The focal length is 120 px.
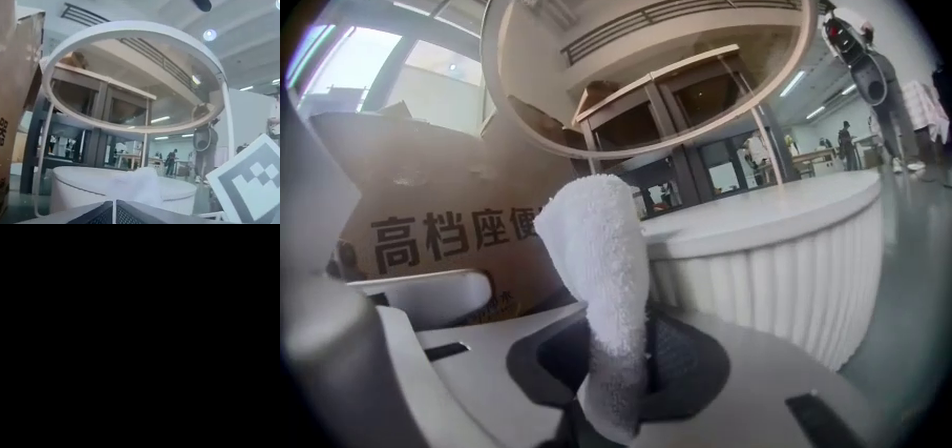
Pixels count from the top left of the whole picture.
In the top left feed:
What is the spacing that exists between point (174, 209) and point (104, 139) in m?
0.580

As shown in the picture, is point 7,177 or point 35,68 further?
point 35,68

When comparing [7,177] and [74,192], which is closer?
[74,192]

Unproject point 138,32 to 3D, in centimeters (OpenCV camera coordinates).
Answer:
(0.2, -11.8, 17.4)

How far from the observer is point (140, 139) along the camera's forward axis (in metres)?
0.842

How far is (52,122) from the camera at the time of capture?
560 millimetres

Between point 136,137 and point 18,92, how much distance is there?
0.703 metres

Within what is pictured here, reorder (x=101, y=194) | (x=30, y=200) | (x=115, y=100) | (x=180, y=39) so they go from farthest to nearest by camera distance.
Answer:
(x=115, y=100) > (x=30, y=200) > (x=180, y=39) > (x=101, y=194)

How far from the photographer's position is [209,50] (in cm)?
21.1

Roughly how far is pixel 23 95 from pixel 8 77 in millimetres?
180

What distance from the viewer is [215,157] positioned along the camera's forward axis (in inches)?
79.98

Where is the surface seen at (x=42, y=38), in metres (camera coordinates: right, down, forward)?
(-0.372, -0.329, 0.380)

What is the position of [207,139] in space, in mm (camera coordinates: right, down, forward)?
(1171, 419, 2015)

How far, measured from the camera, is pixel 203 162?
80.40 inches

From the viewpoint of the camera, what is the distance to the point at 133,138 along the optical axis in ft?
2.689

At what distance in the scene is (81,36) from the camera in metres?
0.179

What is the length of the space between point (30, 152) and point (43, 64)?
53.0cm

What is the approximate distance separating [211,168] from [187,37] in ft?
7.833

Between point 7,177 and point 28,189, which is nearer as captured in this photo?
point 7,177

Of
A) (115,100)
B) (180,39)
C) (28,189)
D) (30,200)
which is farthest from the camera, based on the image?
(115,100)

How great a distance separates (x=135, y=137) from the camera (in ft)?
2.685

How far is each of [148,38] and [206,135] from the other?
225.4cm

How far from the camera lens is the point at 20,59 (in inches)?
9.04
